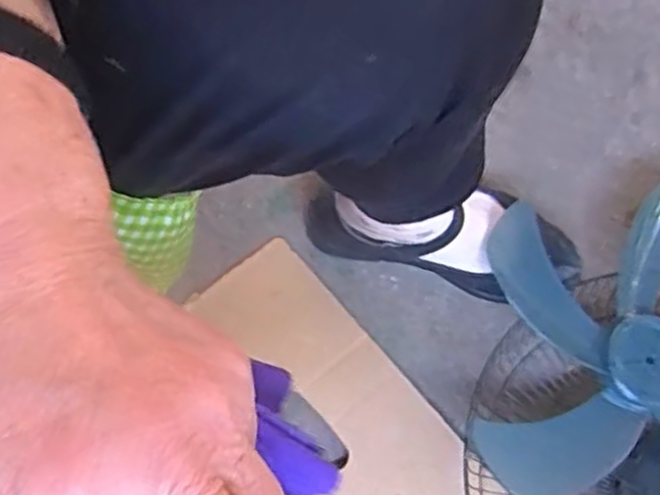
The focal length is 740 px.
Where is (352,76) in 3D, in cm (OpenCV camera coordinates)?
(0.6, -5.7, 26.6)

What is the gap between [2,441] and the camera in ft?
0.510

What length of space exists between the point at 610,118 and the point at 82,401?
0.718 metres

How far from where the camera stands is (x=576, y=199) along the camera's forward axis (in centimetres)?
73.9

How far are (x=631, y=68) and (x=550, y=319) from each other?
30.8cm

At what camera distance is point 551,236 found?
688 millimetres

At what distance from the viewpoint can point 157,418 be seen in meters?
0.162

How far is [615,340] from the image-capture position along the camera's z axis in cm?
65.2

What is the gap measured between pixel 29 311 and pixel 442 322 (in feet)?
1.776

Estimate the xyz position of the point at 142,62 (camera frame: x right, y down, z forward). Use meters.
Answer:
(-0.072, -0.068, 0.282)

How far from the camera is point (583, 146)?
75.8 cm

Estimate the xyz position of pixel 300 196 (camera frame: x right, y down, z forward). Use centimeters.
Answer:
(-3.0, -4.4, 69.2)

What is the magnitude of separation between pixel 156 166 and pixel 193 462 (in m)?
0.181

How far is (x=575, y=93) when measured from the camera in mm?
784

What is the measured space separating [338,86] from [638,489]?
0.507 metres

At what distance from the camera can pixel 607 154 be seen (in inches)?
30.02

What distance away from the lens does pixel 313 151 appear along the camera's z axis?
312 millimetres
